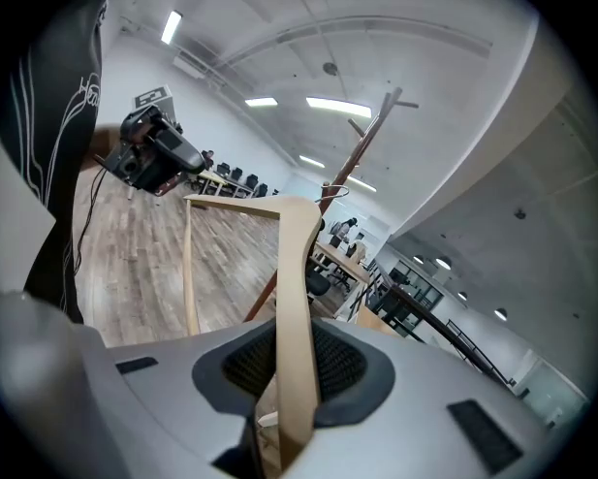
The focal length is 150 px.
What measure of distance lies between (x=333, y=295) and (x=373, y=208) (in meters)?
3.82

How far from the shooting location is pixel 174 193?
2.58 m

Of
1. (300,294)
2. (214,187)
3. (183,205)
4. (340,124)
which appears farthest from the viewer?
(214,187)

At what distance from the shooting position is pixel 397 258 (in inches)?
213.66

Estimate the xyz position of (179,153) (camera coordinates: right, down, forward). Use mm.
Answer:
(-161, -118, 151)

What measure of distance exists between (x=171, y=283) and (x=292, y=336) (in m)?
1.46

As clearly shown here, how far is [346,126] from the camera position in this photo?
10.335 feet

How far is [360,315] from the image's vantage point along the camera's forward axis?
86.6cm

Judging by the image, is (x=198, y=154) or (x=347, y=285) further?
(x=347, y=285)

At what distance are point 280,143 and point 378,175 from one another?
380.0 centimetres

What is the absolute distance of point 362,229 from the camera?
5.19 meters

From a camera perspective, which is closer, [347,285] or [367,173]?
[347,285]

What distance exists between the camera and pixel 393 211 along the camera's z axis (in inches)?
195.39

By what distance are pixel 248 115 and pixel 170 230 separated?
4.27 m

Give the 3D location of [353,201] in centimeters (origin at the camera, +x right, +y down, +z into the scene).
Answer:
(206.2, -146.7, 533.1)

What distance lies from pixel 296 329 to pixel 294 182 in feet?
23.25

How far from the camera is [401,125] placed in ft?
6.84

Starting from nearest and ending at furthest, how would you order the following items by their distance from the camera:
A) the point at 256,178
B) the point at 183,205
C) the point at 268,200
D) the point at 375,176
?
the point at 268,200 < the point at 183,205 < the point at 375,176 < the point at 256,178

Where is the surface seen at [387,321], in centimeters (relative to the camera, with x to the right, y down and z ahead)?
(75.7, 69.5, 104.2)

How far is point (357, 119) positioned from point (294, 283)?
4.01 m

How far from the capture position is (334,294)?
2810 millimetres

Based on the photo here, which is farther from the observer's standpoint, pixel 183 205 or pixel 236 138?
pixel 236 138

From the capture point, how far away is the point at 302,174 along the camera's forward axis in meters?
6.47
